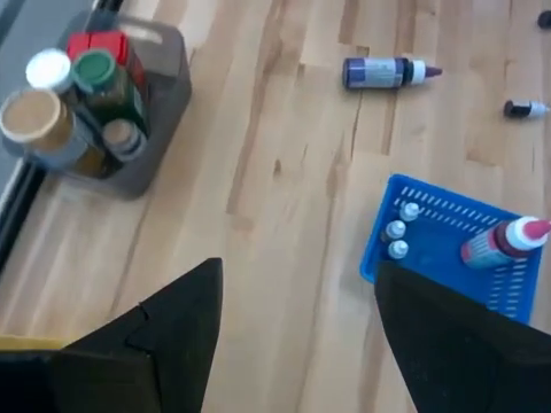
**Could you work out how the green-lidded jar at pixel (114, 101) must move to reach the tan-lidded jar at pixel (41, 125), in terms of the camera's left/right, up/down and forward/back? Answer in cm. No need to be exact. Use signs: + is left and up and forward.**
5, -3, -4

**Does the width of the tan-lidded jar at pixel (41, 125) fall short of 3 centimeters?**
No

